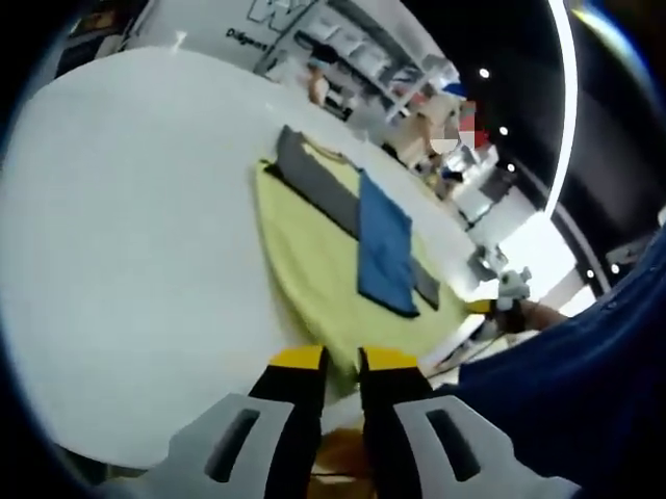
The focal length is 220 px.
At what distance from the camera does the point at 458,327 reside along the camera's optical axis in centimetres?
32.5

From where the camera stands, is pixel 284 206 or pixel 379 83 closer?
pixel 284 206

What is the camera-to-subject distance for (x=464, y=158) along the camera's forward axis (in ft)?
11.94

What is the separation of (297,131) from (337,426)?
18.36 inches

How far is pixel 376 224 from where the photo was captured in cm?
34.7

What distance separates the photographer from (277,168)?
0.25m

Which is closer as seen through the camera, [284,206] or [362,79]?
[284,206]

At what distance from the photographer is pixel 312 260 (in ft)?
0.65

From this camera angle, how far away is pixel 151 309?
0.278 feet

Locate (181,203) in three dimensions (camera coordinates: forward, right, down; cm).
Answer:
(13.9, -12.2, -3.7)

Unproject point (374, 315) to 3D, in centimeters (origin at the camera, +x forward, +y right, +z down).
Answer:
(20.5, 3.4, 6.3)

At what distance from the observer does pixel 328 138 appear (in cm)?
57.1

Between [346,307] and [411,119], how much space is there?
1.67 metres

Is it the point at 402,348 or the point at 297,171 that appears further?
the point at 297,171

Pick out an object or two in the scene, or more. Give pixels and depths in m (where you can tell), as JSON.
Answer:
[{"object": "white bench", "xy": [125, 250]}, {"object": "yellow template", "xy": [312, 271], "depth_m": 0.188}, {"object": "garment", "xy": [383, 250], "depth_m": 0.304}]

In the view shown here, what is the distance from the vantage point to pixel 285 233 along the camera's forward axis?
197 mm

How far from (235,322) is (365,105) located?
9.696 feet

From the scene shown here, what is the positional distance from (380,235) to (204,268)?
0.26 m
